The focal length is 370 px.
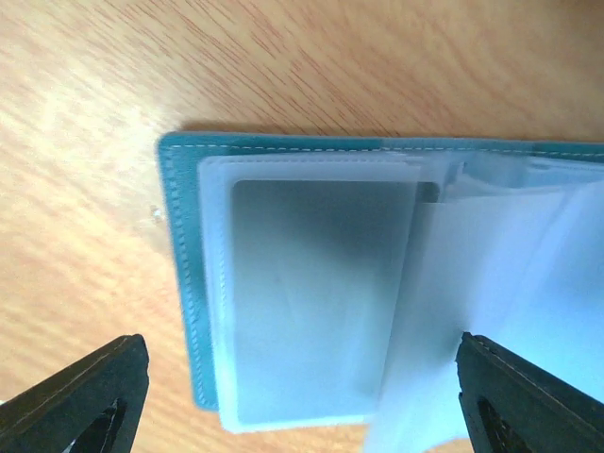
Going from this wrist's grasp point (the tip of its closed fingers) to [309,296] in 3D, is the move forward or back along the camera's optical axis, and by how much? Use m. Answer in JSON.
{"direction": "forward", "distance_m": 0.018}

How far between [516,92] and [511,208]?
0.098 feet

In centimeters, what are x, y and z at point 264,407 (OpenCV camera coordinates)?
(-1.2, 6.4, 12.9)

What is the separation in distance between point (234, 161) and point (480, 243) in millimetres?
71

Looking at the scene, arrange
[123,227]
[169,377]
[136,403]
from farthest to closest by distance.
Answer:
1. [169,377]
2. [123,227]
3. [136,403]

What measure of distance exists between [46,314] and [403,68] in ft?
0.453

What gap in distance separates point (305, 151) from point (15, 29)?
0.254ft

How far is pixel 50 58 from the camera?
93 millimetres

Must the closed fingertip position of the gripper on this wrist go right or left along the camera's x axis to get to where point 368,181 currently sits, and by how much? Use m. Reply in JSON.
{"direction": "right", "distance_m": 0.018}

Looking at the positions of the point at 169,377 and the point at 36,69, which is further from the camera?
the point at 169,377

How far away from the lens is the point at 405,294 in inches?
4.42

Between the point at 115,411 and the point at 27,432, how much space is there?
1.14 inches

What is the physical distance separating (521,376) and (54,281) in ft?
0.438

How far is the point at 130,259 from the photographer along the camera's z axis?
0.117m

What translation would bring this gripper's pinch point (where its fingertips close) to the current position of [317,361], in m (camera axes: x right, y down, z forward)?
(0.005, 0.012, 0.028)

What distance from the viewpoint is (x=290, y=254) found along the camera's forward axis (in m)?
0.108

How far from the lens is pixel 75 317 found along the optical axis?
0.418ft

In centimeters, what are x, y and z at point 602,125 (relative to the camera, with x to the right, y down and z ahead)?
(7.9, -2.6, 9.6)

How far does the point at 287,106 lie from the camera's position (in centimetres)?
9.6

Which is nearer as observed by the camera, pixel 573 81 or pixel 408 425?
pixel 573 81

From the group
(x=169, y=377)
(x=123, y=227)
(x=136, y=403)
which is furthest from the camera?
(x=169, y=377)

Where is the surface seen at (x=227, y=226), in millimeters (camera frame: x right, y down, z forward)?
(-20, 1, 105)

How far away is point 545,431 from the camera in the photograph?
62 mm

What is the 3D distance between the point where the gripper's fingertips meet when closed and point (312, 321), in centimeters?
2.2

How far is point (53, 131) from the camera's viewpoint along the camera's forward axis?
0.330 feet

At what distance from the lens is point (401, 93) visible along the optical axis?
94 millimetres

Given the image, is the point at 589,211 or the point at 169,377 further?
the point at 169,377
